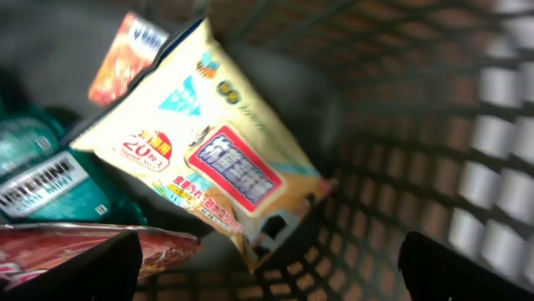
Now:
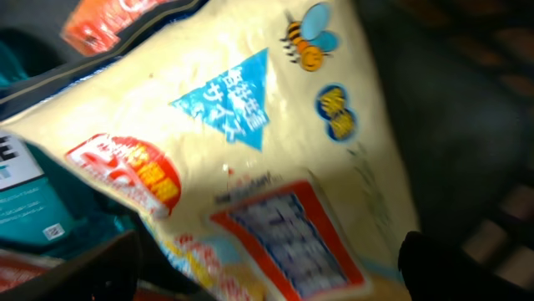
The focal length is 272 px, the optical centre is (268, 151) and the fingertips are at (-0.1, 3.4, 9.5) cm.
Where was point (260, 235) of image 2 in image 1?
[216, 166]
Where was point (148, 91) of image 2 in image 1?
[146, 105]
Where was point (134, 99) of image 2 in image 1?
[139, 111]
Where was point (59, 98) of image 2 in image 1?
[105, 122]
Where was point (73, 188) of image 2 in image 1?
[104, 183]
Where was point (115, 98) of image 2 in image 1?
[131, 113]
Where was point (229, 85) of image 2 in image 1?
[180, 92]
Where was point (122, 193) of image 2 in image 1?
[141, 161]
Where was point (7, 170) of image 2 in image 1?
[71, 177]
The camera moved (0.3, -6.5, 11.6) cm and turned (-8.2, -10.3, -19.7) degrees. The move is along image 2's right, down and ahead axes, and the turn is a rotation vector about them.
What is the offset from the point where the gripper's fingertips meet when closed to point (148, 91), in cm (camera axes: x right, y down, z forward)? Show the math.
Match in image 1: (146, 105)
Lens distortion: small
Corrected for the turn = (146, 105) rotated by (8.2, 10.3, 19.7) degrees = (225, 38)
Shift in x = 225 - 148 = 77 px
Pixels from centre = 225 - 268 = -43 px
Depth = (focal length * move right - pixels from centre * move ahead) / shift = (272 * 0.3 - (-43) * 11.6) / 77 = (81.6 - (-498.8)) / 77 = 580.4 / 77 = 7.5 cm
Right of the camera = (x - centre x) * depth / focal length = (148 - 268) * 7.5 / 272 = -3.3 cm
Down from the camera = (y - centre y) * depth / focal length = (91 - 151) * 7.5 / 272 = -1.7 cm
Offset = (right, down, depth) - fingertips = (-3.3, -1.7, 7.5) - (-0.1, 3.4, 9.5) = (-3.2, -5.1, -2.0) cm
If I closed now, would that point be between the fingertips? no
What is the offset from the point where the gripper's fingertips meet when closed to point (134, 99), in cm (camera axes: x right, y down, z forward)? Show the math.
Match in image 1: (139, 111)
Lens distortion: small
Corrected for the turn = (139, 111) rotated by (8.2, 10.3, 19.7) degrees = (217, 42)
Shift in x = 217 - 134 = 83 px
Pixels from centre = 217 - 268 = -51 px
Depth = (focal length * move right - pixels from centre * move ahead) / shift = (272 * 0.3 - (-51) * 11.6) / 83 = (81.6 - (-591.6)) / 83 = 673.2 / 83 = 8.1 cm
Right of the camera = (x - centre x) * depth / focal length = (134 - 268) * 8.1 / 272 = -4.0 cm
Down from the camera = (y - centre y) * depth / focal length = (99 - 151) * 8.1 / 272 = -1.5 cm
Offset = (right, down, depth) - fingertips = (-4.0, -1.5, 8.1) - (-0.1, 3.4, 9.5) = (-3.9, -4.9, -1.4) cm
If I closed now, would that point be between the fingertips? no
